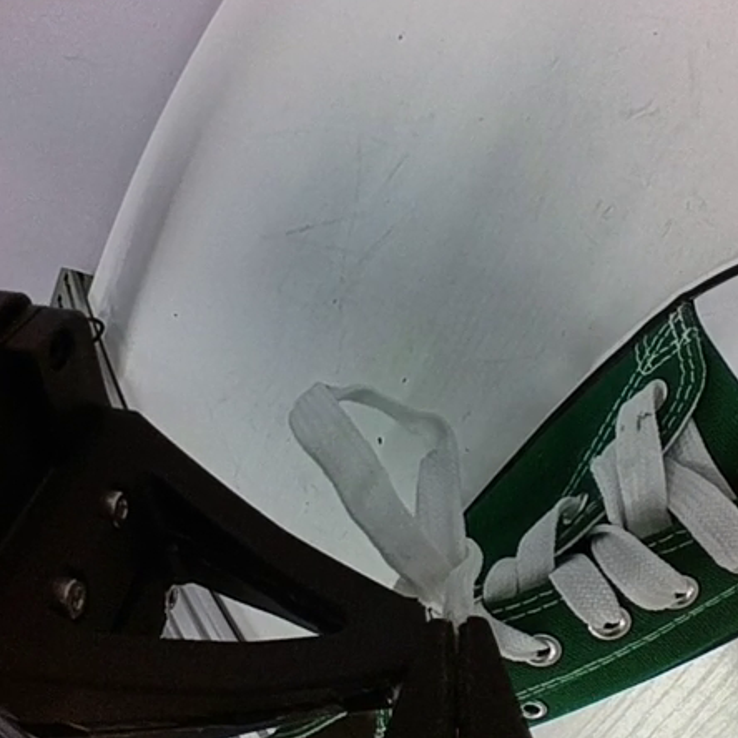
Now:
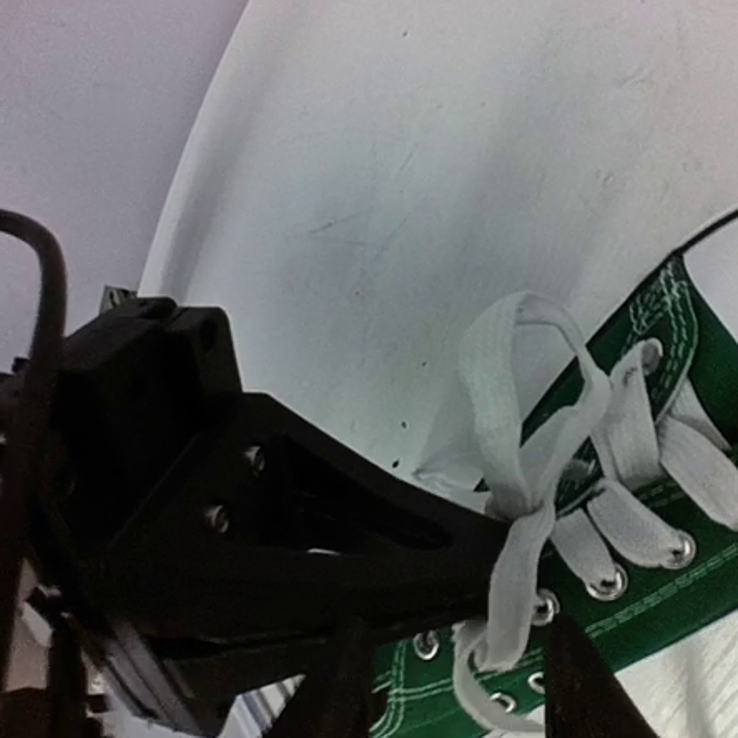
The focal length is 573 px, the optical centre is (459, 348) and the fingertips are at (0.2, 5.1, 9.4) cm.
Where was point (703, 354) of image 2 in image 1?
[710, 400]
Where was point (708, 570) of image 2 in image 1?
[705, 609]
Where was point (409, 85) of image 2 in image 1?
[401, 91]
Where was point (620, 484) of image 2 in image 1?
[627, 531]
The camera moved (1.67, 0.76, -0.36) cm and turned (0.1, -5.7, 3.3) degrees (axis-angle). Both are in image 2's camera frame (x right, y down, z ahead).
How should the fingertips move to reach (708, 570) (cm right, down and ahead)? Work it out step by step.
Match in image 1: (705, 609)
Lens distortion: too large to triangulate
Estimated depth ≈ 11.2 cm
Right of the camera ≈ 5.5 cm
Down from the camera ≈ 4.9 cm
Offset = (right, down, depth) − fingertips = (5.5, 4.9, 11.2) − (0.2, 5.1, 9.4) = (5.3, -0.2, 1.8) cm
Would closing now pinch that exact spot? no
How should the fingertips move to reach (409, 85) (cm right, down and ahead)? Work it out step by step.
Match in image 1: (401, 91)
Lens distortion: large, but it has little effect on this depth
With the camera's turn undone = (401, 91) rotated by (-0.1, 5.7, -3.3) degrees = (444, 96)
Disparity in x = 444 − 409 = 35 px
Pixels from centre = 444 − 459 = -15 px
Depth = (focal length × move right − pixels from centre × move ahead) ÷ disparity = (573 × 1.67 − (-15) × (-0.36)) ÷ 35 = (956.91 − 5.4) ÷ 35 = 951.51 ÷ 35 = 27.2 cm
Right of the camera ≈ -2.6 cm
Down from the camera ≈ -13.5 cm
Offset = (right, down, depth) − fingertips = (-2.6, -13.5, 27.2) − (0.2, 5.1, 9.4) = (-2.8, -18.6, 17.8) cm
Would closing now pinch that exact spot? no
